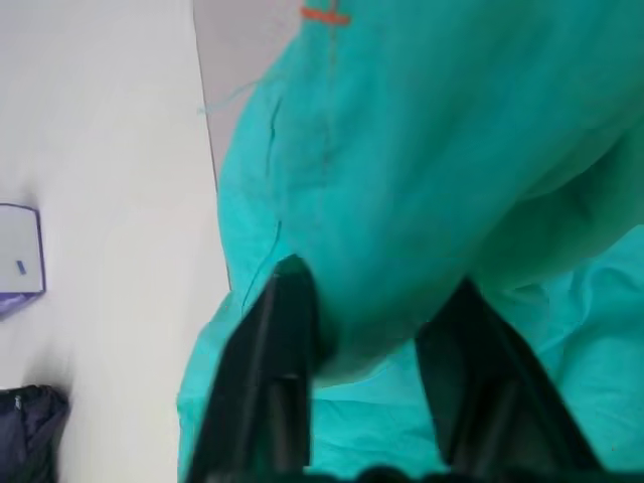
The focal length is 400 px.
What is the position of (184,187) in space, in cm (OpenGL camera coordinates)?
(-9.9, 4.0, -29.0)

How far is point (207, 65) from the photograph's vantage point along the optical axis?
0.977 feet

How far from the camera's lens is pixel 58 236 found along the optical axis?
0.357 meters

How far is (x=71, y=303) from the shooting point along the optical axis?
0.335 meters

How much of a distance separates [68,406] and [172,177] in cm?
20.6

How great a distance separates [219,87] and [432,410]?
275 mm

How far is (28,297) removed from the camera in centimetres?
34.9

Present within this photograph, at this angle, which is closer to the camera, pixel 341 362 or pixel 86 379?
pixel 341 362

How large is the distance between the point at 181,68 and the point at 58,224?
0.185 metres

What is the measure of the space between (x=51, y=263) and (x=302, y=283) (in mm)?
375

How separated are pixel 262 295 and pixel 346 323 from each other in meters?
0.016

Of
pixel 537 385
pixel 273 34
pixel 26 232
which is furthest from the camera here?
pixel 26 232

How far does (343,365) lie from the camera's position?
0.250 ft

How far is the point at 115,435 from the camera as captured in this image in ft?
0.954

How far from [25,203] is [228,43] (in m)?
0.270

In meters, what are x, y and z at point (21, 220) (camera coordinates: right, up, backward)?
(-0.275, 0.019, -0.361)

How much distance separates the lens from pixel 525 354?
0.230ft

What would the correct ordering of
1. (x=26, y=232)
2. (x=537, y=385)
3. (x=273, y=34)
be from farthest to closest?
(x=26, y=232), (x=273, y=34), (x=537, y=385)

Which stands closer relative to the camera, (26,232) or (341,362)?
(341,362)

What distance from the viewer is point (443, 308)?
0.069m

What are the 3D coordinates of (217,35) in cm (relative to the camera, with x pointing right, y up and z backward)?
(-7.7, 15.6, -29.8)

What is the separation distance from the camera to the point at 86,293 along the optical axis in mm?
328

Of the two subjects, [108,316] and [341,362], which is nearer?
[341,362]
